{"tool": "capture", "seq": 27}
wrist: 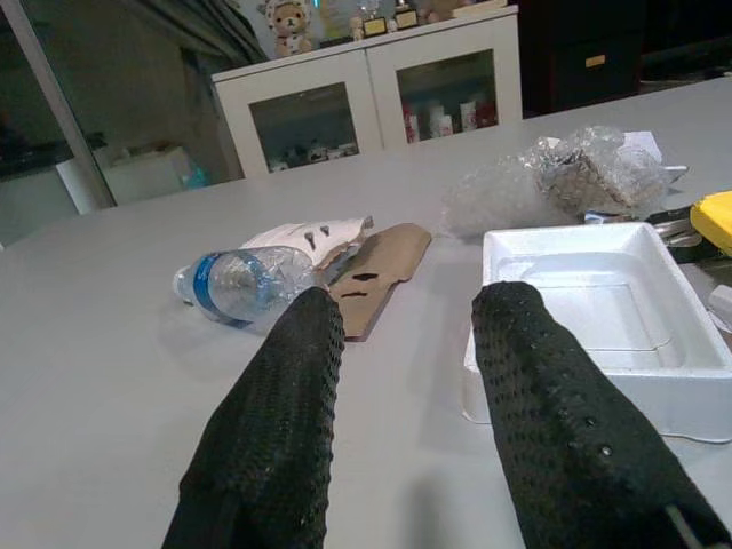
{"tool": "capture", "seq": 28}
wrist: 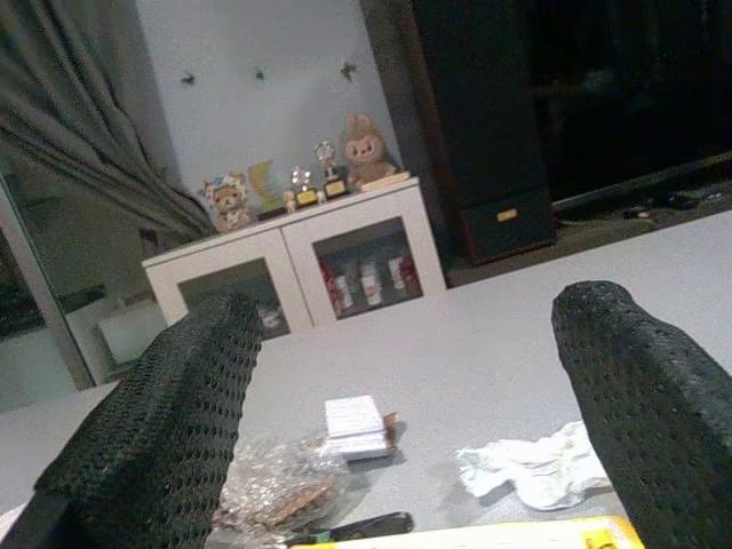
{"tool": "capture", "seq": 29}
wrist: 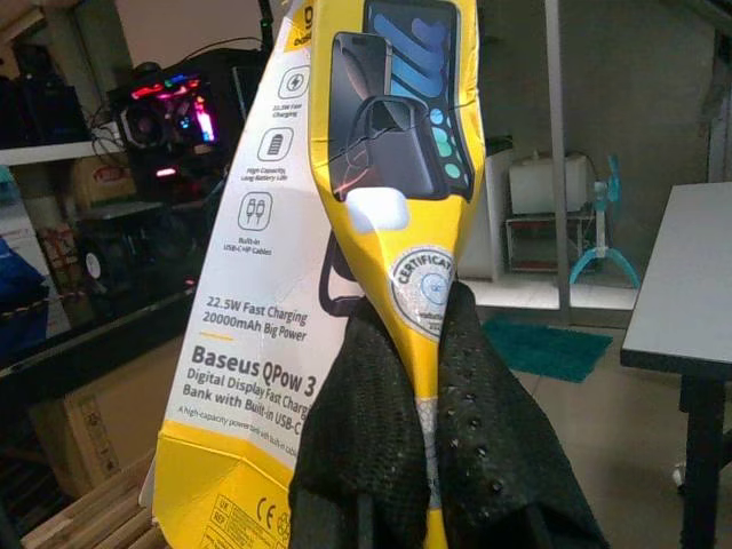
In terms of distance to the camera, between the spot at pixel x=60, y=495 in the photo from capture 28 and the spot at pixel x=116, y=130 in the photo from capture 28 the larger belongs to the spot at pixel x=116, y=130 in the photo from capture 28.
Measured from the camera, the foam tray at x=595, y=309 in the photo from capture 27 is 0.260 meters away.
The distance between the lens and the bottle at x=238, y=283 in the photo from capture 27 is 0.326 meters.
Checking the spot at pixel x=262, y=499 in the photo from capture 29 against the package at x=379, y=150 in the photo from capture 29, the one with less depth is the package at x=379, y=150 in the photo from capture 29.
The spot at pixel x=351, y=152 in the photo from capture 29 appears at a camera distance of 0.087 meters.
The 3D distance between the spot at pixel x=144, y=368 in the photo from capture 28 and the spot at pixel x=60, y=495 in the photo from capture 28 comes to 0.020 meters.
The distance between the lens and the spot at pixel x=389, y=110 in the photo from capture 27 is 1.147 meters.
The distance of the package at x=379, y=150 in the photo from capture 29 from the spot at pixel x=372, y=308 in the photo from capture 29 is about 0.029 meters.
